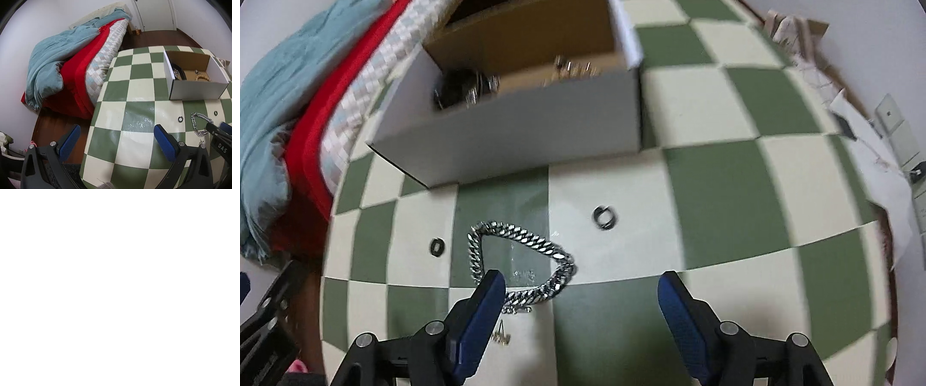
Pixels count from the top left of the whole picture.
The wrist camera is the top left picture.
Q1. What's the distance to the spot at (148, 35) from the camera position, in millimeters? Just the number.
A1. 1434

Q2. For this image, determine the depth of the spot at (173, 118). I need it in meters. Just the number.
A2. 0.165

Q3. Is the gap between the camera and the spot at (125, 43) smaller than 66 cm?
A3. Nope.

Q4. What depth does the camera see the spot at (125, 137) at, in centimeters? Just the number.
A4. 18.4

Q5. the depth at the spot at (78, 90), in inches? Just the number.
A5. 14.4

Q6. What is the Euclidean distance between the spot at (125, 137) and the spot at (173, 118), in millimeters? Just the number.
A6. 117

